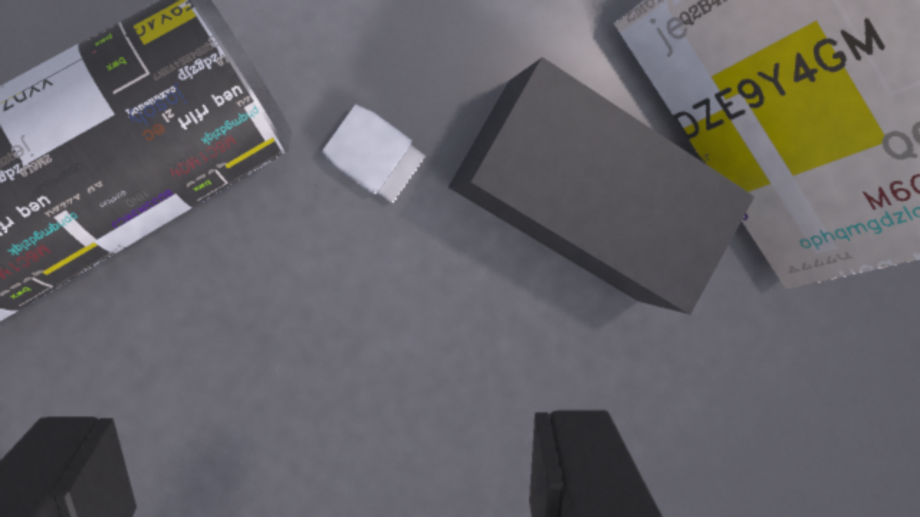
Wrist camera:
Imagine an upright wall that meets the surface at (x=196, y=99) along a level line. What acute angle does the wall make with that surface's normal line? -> 13°
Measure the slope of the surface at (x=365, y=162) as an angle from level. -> 0°
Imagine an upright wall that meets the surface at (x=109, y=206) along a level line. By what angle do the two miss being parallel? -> 49°
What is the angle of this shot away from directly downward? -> 12°
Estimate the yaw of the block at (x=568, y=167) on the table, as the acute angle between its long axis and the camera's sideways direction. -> 30°
